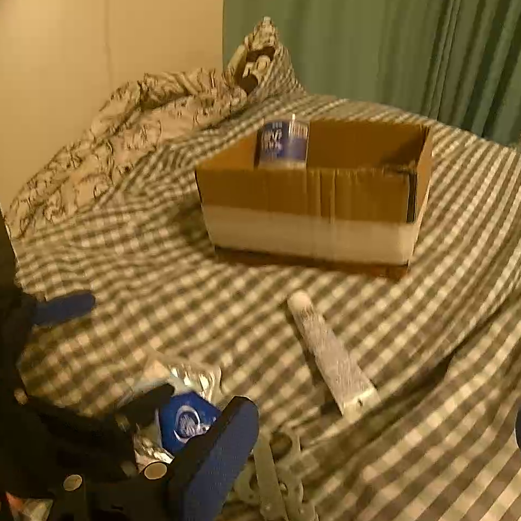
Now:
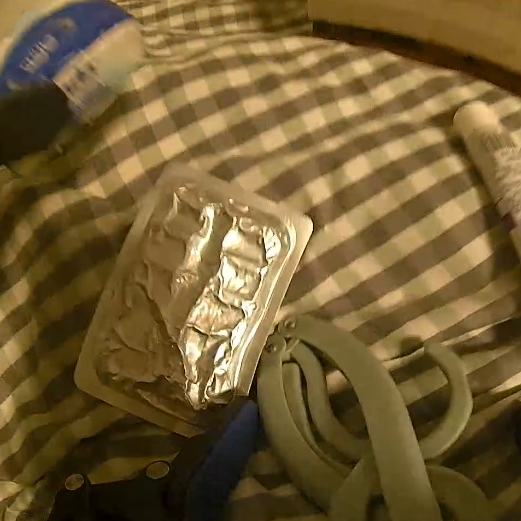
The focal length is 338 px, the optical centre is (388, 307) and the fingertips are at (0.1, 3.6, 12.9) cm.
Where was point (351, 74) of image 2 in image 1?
[234, 289]
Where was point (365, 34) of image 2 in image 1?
[241, 253]
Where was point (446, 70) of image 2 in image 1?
[287, 268]
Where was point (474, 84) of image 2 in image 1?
[302, 273]
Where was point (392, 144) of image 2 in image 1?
[257, 327]
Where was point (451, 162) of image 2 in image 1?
[286, 330]
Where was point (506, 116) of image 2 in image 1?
[317, 291]
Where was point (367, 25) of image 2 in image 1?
[241, 247]
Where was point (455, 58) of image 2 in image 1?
[291, 258]
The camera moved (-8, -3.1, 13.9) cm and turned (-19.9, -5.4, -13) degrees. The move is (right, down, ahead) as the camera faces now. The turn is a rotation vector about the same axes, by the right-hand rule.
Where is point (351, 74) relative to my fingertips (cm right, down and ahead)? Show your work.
Same point in image 1: (234, 289)
Lens distortion: too large to triangulate
Depth by eye ~ 13.4 cm
Right of the camera ~ -1.8 cm
Down from the camera ~ -11.2 cm
Offset = (right, down, depth) - fingertips = (-1.8, -11.2, 13.4) - (0.1, 3.6, 12.9) = (-1.9, -14.8, 0.5) cm
Between the fingers? no
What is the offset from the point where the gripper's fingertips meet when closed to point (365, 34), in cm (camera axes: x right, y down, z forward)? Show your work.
Same point in image 1: (241, 253)
Lens distortion: too large to triangulate
Depth by eye ~ 15.3 cm
Right of the camera ~ -1.4 cm
Down from the camera ~ -16.4 cm
Offset = (right, down, depth) - fingertips = (-1.4, -16.4, 15.3) - (0.1, 3.6, 12.9) = (-1.5, -20.0, 2.4) cm
Between the fingers? no
